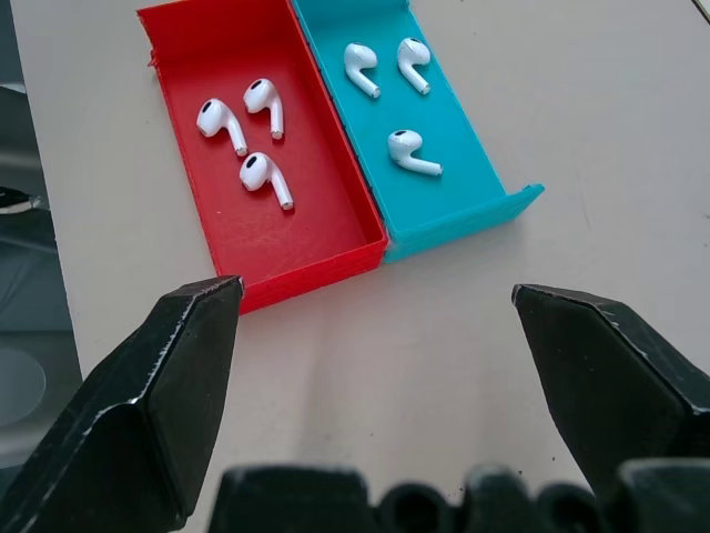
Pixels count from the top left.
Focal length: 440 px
How far away from the viewer does the surface at (313,172) sit, in centimeters? 22.1 centimetres
How far away from the viewer does the surface at (427,258) sit, in centimeters? 21.0 centimetres
How far away from the viewer does the surface at (525,168) sit, in centimeters? 22.8 centimetres
How far away from the viewer does the surface at (275,182) sit, in centimeters? 21.2 centimetres
How far away from the viewer does the surface at (406,178) sit, in centimeters? 22.4 centimetres
